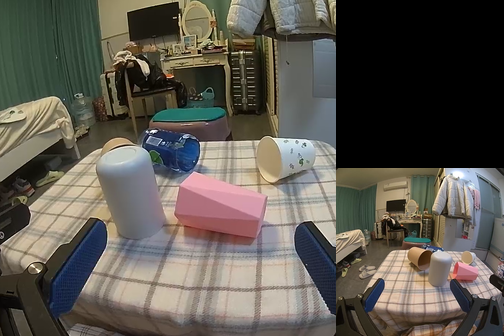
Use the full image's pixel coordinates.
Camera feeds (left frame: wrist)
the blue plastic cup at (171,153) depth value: 37.6 cm
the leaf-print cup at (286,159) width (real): 5.9 cm
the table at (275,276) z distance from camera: 19.4 cm
